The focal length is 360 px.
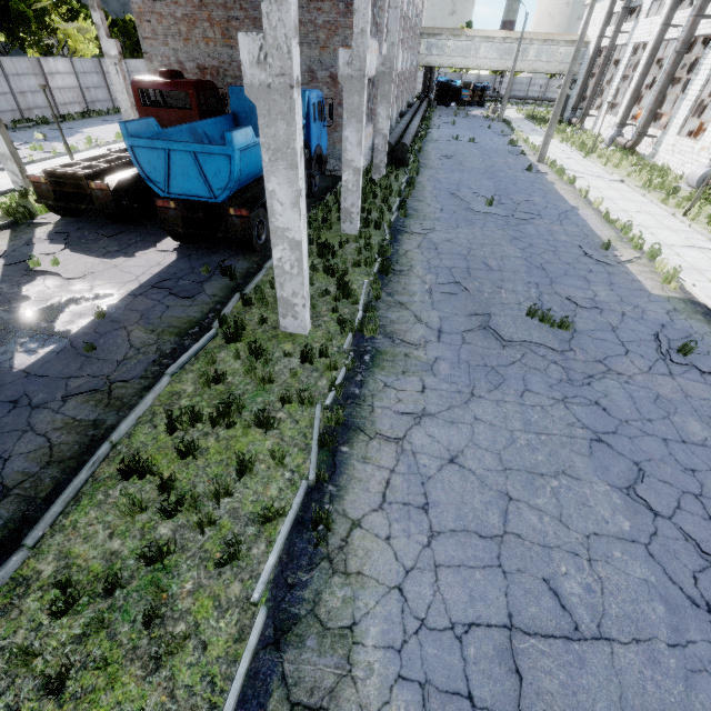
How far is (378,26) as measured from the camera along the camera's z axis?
1777 cm

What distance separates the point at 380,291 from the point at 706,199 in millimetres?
19527

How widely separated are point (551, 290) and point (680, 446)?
203 inches

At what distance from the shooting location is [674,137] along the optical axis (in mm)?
23625

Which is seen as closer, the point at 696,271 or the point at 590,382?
the point at 590,382

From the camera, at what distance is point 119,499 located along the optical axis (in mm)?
4758

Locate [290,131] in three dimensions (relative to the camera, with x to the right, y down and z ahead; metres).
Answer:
(-0.98, -3.38, 5.36)

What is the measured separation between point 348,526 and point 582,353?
6306 millimetres

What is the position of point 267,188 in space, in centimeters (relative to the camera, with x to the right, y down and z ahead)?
(-148, -280, 596)

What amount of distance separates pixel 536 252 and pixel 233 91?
11901 mm

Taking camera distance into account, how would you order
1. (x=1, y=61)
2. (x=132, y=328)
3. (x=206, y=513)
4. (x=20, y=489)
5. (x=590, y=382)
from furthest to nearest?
1. (x=1, y=61)
2. (x=132, y=328)
3. (x=590, y=382)
4. (x=20, y=489)
5. (x=206, y=513)

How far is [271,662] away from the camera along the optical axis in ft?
11.7

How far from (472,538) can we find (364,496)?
4.87ft

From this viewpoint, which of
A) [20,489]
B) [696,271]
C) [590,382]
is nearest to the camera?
[20,489]

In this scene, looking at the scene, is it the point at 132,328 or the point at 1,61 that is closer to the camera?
the point at 132,328

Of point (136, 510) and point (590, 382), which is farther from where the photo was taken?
point (590, 382)

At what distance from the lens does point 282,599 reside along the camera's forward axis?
3.97 m

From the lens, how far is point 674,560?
4.49 meters

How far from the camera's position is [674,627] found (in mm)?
3945

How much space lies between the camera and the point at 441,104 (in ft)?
176

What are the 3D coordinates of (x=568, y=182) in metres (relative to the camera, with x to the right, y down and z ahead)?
(11.53, -9.36, 19.27)

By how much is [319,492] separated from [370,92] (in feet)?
71.9

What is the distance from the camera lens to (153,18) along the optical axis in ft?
52.2
